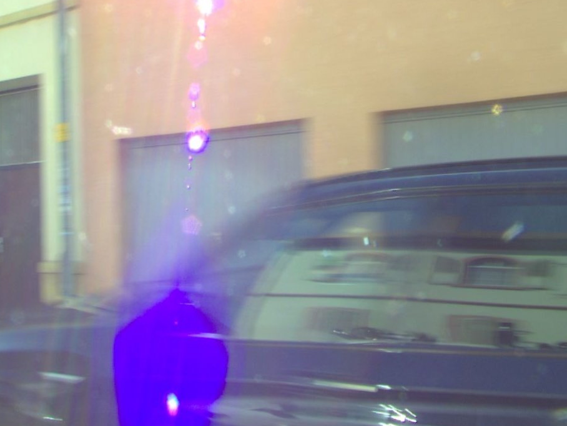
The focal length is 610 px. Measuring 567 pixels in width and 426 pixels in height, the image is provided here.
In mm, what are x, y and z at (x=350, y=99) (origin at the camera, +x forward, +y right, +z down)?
(6089, 601, -1042)

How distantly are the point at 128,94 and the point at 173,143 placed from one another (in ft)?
2.57

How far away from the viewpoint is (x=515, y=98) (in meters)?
5.61

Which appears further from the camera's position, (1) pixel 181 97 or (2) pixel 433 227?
(1) pixel 181 97

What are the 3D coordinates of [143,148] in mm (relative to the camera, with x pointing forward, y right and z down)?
(7208, -1683, -746)

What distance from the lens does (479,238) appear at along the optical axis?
1991mm

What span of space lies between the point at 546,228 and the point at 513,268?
0.16m

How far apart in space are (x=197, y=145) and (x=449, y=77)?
8.91 feet

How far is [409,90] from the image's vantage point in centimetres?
591

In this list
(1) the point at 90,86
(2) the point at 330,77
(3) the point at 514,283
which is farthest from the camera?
(1) the point at 90,86

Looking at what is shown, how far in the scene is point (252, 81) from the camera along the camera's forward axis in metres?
6.47

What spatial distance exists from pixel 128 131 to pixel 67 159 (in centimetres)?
77

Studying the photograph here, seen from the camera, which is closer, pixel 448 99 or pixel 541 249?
pixel 541 249

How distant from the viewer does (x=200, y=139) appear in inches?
273

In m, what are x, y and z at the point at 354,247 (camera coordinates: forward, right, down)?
(2.05, 0.22, 0.11)

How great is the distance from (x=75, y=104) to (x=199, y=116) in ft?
5.77

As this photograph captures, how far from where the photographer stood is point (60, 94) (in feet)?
24.1

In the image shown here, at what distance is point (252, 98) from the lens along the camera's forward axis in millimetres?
6444

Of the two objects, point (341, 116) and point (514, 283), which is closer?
point (514, 283)

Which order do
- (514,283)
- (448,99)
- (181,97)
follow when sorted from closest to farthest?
(514,283) → (448,99) → (181,97)

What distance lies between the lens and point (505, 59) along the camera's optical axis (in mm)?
5659

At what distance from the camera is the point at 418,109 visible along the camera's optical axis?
5870 mm

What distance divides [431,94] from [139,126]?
316 cm
